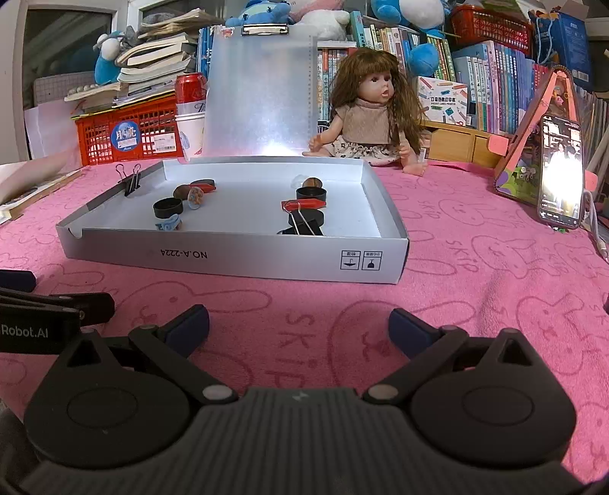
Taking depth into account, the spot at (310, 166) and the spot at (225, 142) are 0.23 meters apart.
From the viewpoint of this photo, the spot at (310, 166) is 0.38 meters away.
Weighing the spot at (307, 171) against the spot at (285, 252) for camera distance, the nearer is the spot at (285, 252).
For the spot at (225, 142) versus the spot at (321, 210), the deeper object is the spot at (225, 142).
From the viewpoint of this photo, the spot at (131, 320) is 0.15 meters away.
